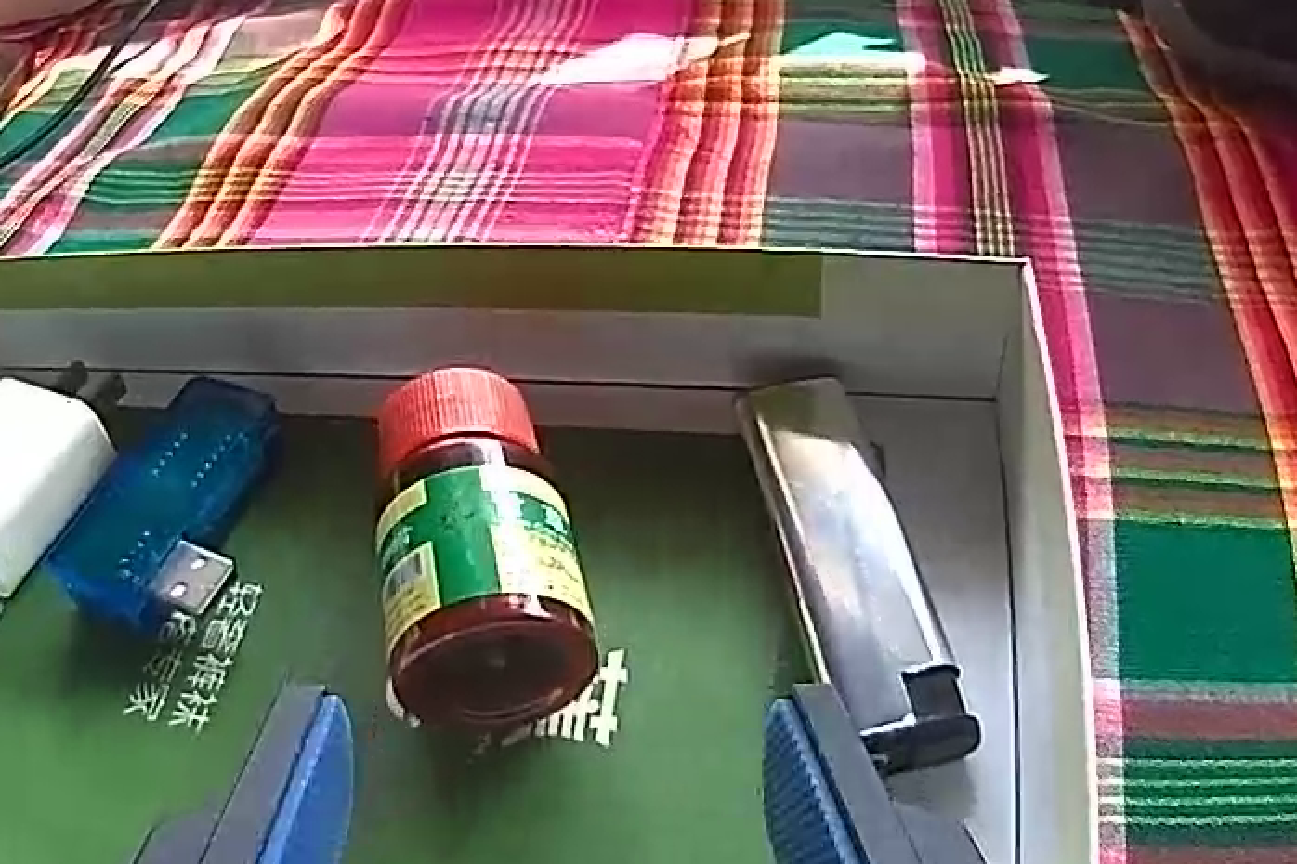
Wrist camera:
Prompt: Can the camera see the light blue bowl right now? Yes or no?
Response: no

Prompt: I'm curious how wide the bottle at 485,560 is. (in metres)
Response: 0.031 m

